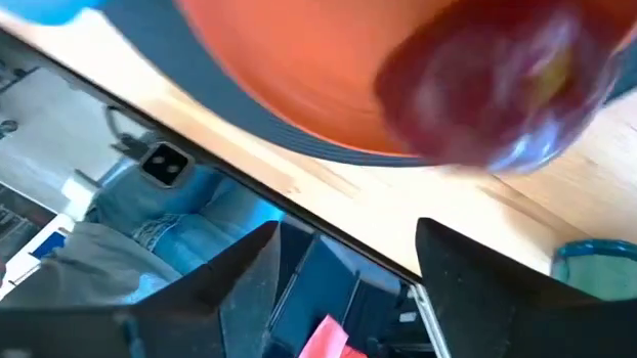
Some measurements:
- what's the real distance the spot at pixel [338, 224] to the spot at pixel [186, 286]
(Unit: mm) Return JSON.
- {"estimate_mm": 313}
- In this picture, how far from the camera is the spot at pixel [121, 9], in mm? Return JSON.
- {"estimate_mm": 242}
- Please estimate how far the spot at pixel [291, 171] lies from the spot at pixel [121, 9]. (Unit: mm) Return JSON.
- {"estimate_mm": 187}
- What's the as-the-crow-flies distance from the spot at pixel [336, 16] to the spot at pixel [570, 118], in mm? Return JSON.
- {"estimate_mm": 112}
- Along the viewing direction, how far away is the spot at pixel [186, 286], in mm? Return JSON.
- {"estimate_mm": 63}
